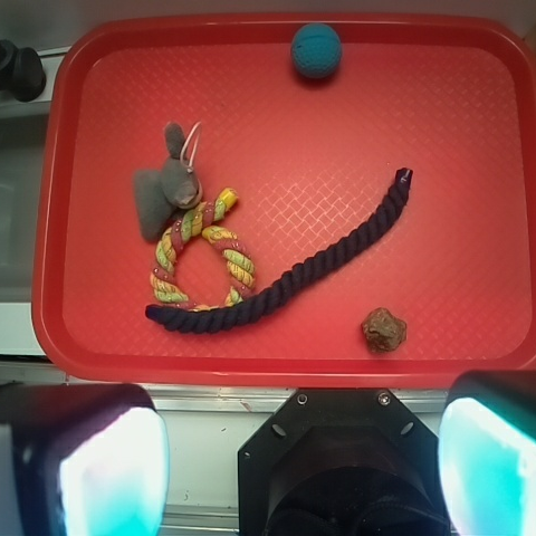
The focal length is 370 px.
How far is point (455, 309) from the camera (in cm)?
30.6
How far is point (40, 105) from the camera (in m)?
0.34
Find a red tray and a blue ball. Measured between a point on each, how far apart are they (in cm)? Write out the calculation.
Red tray: at (533, 201), depth ≈ 30.8 cm
Blue ball: at (316, 50), depth ≈ 30.6 cm
Gap in the image plane ≈ 22.7 cm
Depth gap = 30.8 − 30.6 = 0.2 cm
Straight-line distance = √(gap in the image plane² + depth gap²) = √(22.7² + 0.2²) = 22.7 cm
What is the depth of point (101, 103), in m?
0.33
